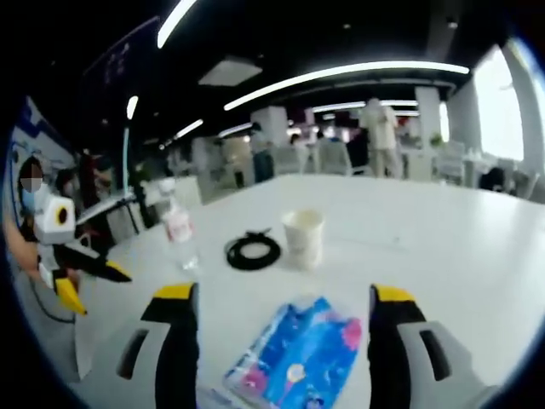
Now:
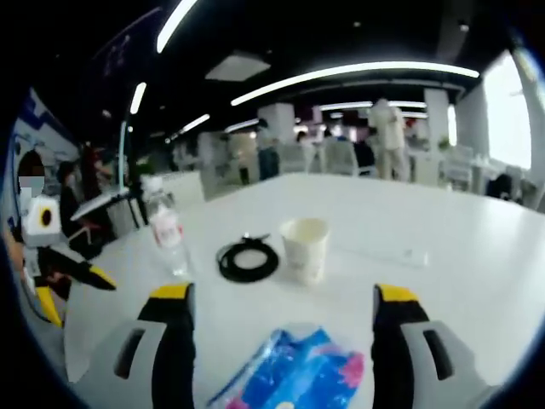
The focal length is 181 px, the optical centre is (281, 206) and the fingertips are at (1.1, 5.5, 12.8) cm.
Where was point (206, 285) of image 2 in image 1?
[215, 275]
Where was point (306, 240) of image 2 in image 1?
[305, 226]
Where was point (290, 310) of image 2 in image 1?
[294, 289]
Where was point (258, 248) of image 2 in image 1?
[261, 241]
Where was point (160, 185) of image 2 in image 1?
[172, 185]
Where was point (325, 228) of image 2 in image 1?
[322, 217]
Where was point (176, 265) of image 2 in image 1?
[187, 259]
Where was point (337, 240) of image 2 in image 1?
[333, 231]
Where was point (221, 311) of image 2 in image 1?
[231, 295]
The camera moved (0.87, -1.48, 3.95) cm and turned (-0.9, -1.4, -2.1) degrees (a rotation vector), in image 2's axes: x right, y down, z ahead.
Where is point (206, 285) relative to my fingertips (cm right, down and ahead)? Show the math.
Same point in image 1: (215, 275)
Lens distortion: too large to triangulate
Depth by eye ~ 25.5 cm
Right of the camera ~ -12.2 cm
Down from the camera ~ 12.8 cm
Offset = (right, down, depth) - fingertips = (-12.2, 12.8, 25.5) - (1.1, 5.5, 12.8) = (-13.3, 7.3, 12.7) cm
Between the fingers? no
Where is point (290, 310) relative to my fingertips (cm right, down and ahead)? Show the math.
Same point in image 1: (294, 289)
Lens distortion: too large to triangulate
Depth by eye ~ 20.4 cm
Right of the camera ~ 1.2 cm
Down from the camera ~ 13.2 cm
Offset = (right, down, depth) - fingertips = (1.2, 13.2, 20.4) - (1.1, 5.5, 12.8) = (0.1, 7.7, 7.6) cm
Between the fingers? no
